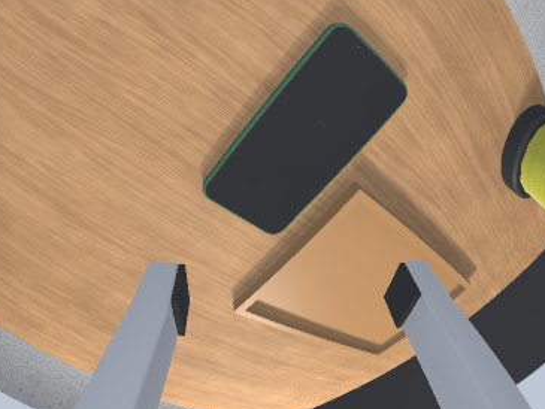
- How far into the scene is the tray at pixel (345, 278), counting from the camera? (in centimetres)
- 26.8 centimetres, roughly.
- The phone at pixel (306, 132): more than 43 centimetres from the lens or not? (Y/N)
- N
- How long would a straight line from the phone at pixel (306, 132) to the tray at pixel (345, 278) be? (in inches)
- I'd say 5.8 inches.
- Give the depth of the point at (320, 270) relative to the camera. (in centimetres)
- 25.9 centimetres, roughly.
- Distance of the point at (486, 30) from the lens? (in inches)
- Looks like 6.3 inches.
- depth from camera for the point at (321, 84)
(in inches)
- Around 6.6 inches.
